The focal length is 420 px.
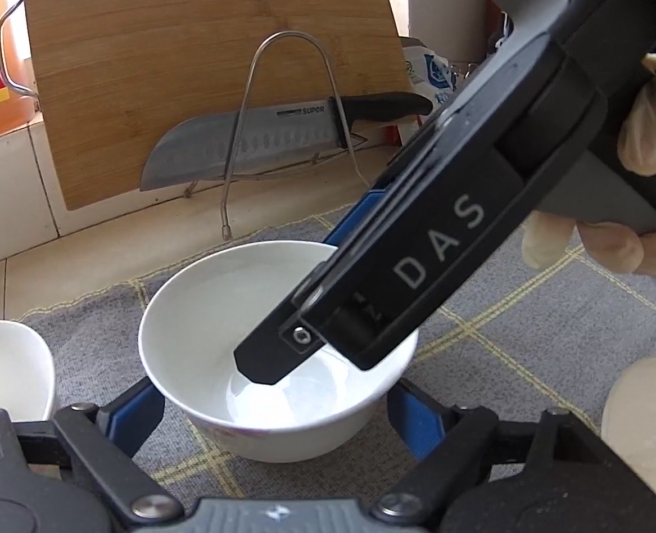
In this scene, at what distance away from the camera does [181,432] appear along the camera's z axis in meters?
0.171

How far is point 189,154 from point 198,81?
0.193 feet

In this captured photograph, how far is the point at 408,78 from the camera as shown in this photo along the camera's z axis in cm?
42.2

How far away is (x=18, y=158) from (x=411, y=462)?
1.172 feet

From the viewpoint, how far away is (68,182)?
0.784 ft

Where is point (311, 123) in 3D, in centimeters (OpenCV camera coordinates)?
(-1.2, -12.0, 33.8)

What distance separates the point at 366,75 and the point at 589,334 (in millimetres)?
304

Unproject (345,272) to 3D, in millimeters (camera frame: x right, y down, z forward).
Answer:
(3, 1, 77)

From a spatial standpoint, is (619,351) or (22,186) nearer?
(619,351)

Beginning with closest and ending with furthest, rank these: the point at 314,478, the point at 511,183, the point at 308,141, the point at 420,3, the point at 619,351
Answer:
the point at 511,183 → the point at 314,478 → the point at 619,351 → the point at 308,141 → the point at 420,3

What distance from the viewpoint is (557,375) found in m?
0.203

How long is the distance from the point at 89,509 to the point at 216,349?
0.453 ft

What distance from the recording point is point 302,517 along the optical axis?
54 mm

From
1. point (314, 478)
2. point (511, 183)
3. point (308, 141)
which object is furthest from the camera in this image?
point (308, 141)

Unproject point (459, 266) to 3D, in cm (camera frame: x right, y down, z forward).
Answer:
(2.4, 0.0, 7.3)

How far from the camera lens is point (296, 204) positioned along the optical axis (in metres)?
0.363

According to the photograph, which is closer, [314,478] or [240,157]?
[314,478]

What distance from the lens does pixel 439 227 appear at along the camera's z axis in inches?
2.82

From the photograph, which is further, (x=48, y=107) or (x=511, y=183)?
(x=48, y=107)

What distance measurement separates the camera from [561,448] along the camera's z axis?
0.274 ft

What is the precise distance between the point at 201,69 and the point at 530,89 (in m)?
0.279

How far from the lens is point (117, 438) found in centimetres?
9.9

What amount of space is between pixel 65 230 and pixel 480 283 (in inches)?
13.66
